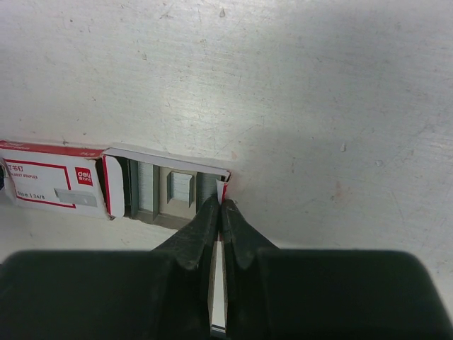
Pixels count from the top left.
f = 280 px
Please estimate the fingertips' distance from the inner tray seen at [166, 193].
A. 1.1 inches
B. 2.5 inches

A

